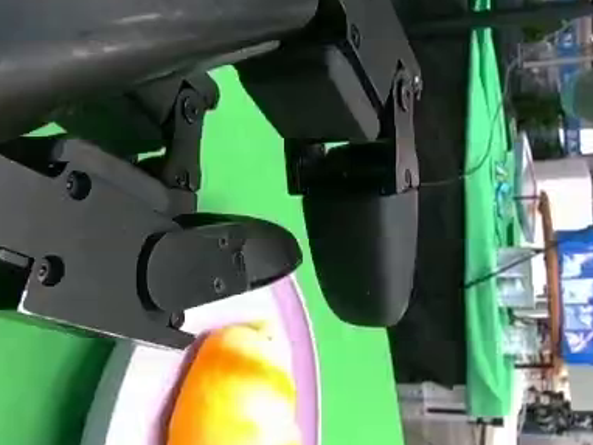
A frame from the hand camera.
(1) Distance of the spot at pixel (207, 154) from the lens in millimeters? Just the number.
Solution: 326
(2) Judge whether the spot at pixel (554, 236) lies more than 700 millimeters away from the camera. True or false?
Solution: True.
(3) Work out how far the spot at pixel (551, 317) is from the camera's viewpoint. Give it in millimeters. Just the number.
Solution: 1034
